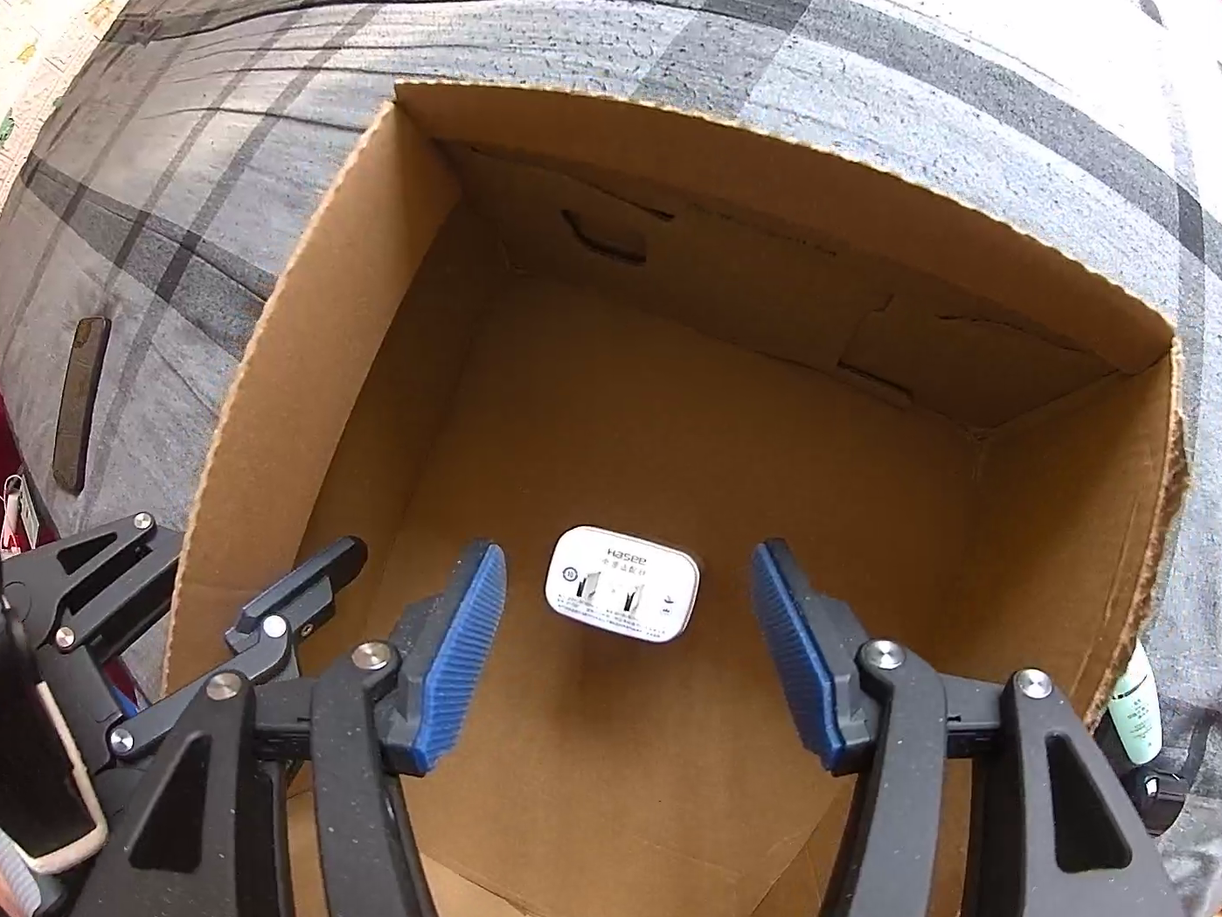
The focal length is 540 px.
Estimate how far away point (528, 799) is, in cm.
18.0
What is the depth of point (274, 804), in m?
0.053
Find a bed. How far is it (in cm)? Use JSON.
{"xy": [903, 23], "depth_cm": 22.9}
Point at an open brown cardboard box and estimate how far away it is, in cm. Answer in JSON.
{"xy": [815, 416], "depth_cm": 19.4}
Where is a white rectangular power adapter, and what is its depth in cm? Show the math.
Pixel: (621, 586)
Opposite edges: (550, 563), (694, 605)
Size in the image = sqrt((694 - 550)^2 + (605 - 563)^2) = 150 px
True size: about 4.3 cm
Depth = focal length * true size / size in the image = 540 * 4.3 / 150 = 15.5 cm
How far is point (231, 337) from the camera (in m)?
0.254
